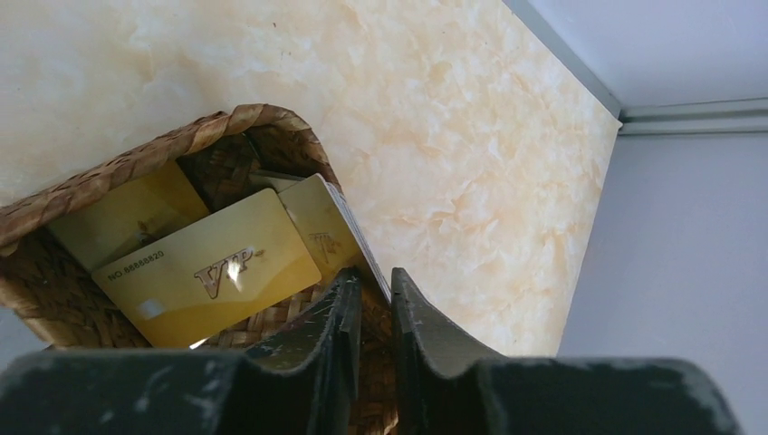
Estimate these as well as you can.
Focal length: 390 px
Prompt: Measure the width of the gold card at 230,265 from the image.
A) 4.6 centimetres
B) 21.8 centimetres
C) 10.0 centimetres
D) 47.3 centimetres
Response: A) 4.6 centimetres

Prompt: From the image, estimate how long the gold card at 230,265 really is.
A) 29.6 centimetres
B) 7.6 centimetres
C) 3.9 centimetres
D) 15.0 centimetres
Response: B) 7.6 centimetres

